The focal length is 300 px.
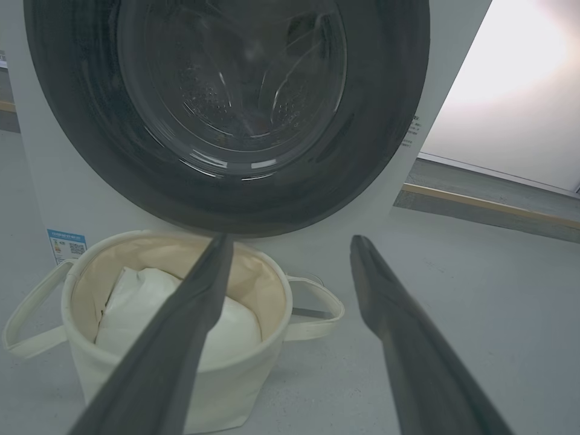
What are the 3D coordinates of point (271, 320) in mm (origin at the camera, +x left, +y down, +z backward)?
(30, 164, -478)

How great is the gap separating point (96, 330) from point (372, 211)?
485 mm

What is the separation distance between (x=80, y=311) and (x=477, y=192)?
1480mm

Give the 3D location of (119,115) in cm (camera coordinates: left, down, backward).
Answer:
(23.2, -13.9, -40.4)

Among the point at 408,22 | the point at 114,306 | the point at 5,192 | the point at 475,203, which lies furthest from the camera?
the point at 475,203

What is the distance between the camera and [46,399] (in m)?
0.46

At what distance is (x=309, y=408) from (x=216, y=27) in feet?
2.03

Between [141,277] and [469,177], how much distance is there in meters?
1.49

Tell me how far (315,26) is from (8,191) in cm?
96.3

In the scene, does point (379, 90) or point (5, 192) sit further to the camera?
point (5, 192)

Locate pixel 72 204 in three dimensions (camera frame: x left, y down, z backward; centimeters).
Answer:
(37.2, -2.2, -50.9)

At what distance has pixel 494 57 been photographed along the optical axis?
3.951ft

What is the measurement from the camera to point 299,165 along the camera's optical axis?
0.46 meters

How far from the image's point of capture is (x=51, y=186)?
488mm

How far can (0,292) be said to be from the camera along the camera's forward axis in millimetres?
581

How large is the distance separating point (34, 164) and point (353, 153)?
19.41 inches

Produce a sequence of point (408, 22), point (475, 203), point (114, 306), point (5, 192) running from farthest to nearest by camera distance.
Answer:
1. point (475, 203)
2. point (5, 192)
3. point (114, 306)
4. point (408, 22)

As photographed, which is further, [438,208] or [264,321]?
[438,208]

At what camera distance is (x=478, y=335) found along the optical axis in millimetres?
755

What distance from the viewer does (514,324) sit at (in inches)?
32.05

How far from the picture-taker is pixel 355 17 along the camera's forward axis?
33.7 centimetres

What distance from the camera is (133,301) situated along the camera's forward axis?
1.674 ft

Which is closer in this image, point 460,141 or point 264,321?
point 264,321
